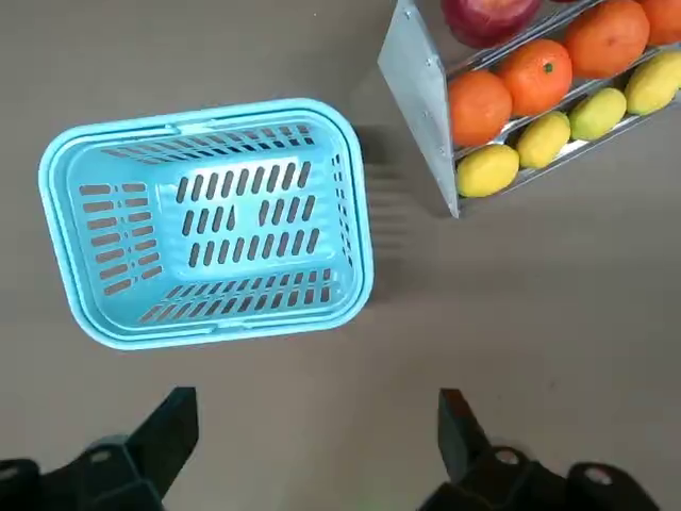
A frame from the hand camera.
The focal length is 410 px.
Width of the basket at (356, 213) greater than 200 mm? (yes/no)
yes
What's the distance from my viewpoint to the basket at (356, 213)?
~41.5 cm
